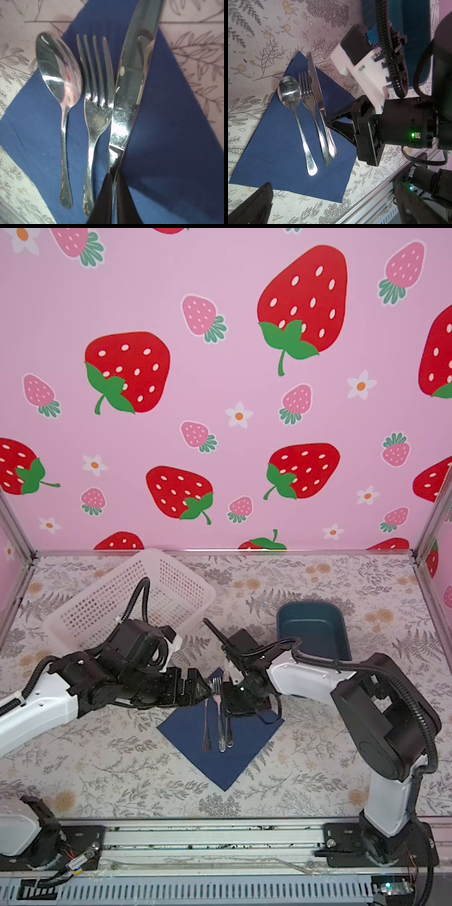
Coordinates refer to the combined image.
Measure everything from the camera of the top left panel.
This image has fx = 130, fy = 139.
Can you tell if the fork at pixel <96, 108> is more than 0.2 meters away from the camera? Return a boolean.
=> False
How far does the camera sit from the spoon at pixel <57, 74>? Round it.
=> ~8 centimeters
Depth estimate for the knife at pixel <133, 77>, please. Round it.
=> ~7 centimeters
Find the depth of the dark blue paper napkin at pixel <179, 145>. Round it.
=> ~7 centimeters
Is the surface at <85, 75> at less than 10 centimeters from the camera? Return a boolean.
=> True
